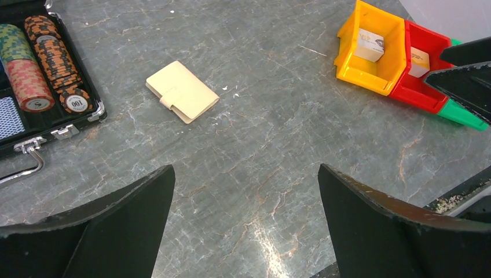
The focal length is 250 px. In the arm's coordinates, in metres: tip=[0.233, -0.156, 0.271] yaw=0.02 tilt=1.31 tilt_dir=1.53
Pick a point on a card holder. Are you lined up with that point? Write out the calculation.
Card holder: at (183, 91)
Where the gripper would land, going straight down: (211, 221)
Offset right in the picture ≈ -0.062 m
Offset up in the picture ≈ 0.204 m
Picture right, in the arm's axes = (cos(yaw), sin(yaw)) = (cos(0.02), sin(0.02)) = (1.000, 0.020)
Picture up, in the arm's axes = (-sin(yaw), cos(yaw)) = (-0.020, 1.000)
Move = offset right × picture right + offset up × picture up = -0.062 × (1.000, 0.020) + 0.204 × (-0.020, 1.000) = (-0.066, 0.203) m
Target = tip + move = (0.233, -0.156) + (-0.066, 0.203) = (0.167, 0.047) m
Distance to move = √((-0.066)² + 0.203²) = 0.213 m
Lined up (within 0.02 m)? 0.213 ≥ 0.02, so no
